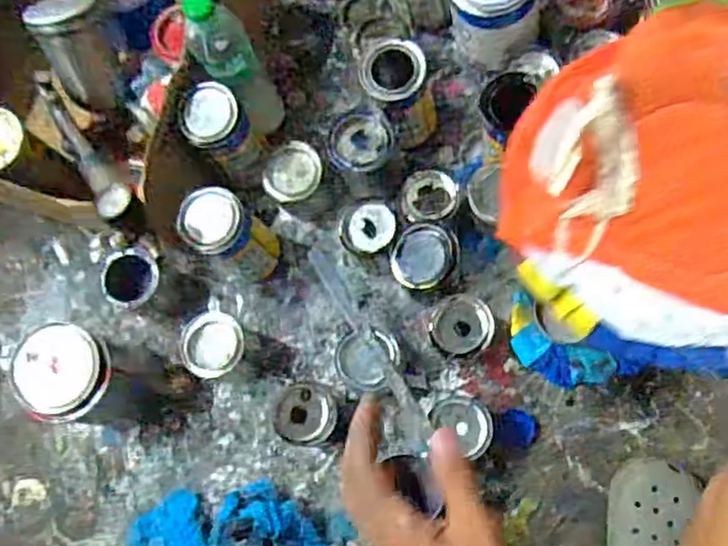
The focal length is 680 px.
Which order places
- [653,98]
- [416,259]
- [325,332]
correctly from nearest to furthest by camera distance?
[653,98], [416,259], [325,332]

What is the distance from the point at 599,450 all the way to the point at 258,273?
1.506 feet

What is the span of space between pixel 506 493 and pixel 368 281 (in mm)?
305

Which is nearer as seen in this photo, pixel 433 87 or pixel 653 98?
pixel 653 98

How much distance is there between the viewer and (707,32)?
0.282 metres

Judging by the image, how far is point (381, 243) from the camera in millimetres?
800

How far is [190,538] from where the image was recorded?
0.783m

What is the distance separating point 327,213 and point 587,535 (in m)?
0.499

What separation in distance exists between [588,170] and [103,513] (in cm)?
74.4

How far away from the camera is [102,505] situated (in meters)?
0.840

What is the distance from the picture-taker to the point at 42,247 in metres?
0.939

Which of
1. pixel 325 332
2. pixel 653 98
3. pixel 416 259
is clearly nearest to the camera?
pixel 653 98

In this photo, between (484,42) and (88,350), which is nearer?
(88,350)

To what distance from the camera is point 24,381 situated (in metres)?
0.750

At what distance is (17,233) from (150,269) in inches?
8.57

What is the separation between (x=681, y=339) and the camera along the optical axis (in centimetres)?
31.7

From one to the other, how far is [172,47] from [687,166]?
0.709 m

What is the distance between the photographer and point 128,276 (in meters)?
0.839

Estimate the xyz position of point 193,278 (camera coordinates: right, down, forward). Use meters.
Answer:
(-0.207, 0.013, 0.899)

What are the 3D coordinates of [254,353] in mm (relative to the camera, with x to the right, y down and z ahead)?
(-129, 102, 850)

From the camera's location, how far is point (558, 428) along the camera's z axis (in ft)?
2.510

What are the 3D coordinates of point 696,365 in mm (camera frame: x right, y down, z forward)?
(166, 45, 317)
